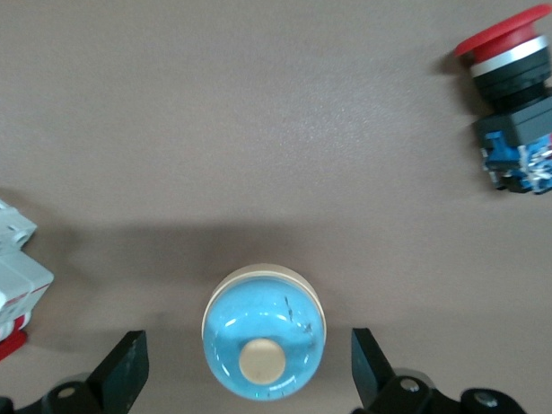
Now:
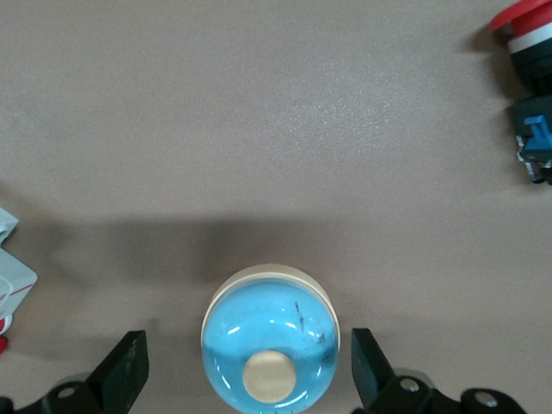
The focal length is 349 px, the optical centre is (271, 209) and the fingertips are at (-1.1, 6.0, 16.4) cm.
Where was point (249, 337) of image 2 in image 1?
[244, 328]
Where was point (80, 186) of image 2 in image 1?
[92, 195]
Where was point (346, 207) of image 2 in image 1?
[331, 212]
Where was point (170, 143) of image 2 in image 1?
[173, 156]
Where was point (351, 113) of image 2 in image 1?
[334, 128]
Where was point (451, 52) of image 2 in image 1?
[422, 74]
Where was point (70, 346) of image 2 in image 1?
[84, 339]
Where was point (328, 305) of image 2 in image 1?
[314, 300]
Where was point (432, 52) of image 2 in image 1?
[405, 74]
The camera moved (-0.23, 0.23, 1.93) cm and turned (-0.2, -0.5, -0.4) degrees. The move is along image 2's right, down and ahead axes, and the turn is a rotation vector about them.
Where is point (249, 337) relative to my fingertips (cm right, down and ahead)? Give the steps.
Same point in image 1: (244, 328)
Lens distortion: small
With the camera's turn undone = (244, 328) rotated by (0.2, 0.5, 0.4) degrees = (246, 326)
Shift in y = 326 - 337 = -11 px
Pixels from centre = 326 - 209 = 117 px
Depth = (focal length * move down - pixels from centre * move ahead) / shift = (349 * 0.23 - 117 * 1.93) / (-11) = (80.27 - 225.81) / (-11) = -145.54 / (-11) = 13.2 cm
Right of the camera = (x - centre x) * depth / focal length = (249 - 271) * 13.2 / 349 = -0.8 cm
Down from the camera = (y - centre y) * depth / focal length = (337 - 209) * 13.2 / 349 = 4.8 cm
From the fingertips = (right, down, depth) - fingertips = (-0.8, 4.8, 13.2) - (-1.1, 6.0, 16.4) = (0.3, -1.2, -3.2) cm
Would closing now pinch that exact spot? maybe
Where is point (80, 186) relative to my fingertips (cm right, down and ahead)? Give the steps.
Same point in image 1: (92, 195)
Lens distortion: small
With the camera's turn undone = (92, 195) rotated by (0.2, 0.5, 0.4) degrees = (96, 193)
Shift in x = 96 - 80 = 16 px
Pixels from centre = 96 - 271 = -175 px
Depth = (focal length * move right - pixels from centre * move ahead) / shift = (349 * (-0.23) - (-175) * 1.93) / 16 = (-80.27 - (-337.75)) / 16 = 257.48 / 16 = 16.1 cm
Right of the camera = (x - centre x) * depth / focal length = (80 - 271) * 16.1 / 349 = -8.8 cm
Down from the camera = (y - centre y) * depth / focal length = (186 - 209) * 16.1 / 349 = -1.1 cm
From the fingertips = (right, down, depth) - fingertips = (-8.8, -1.1, 16.1) - (-1.1, 6.0, 16.4) = (-7.7, -7.1, -0.3) cm
Would closing now pinch that exact spot? no
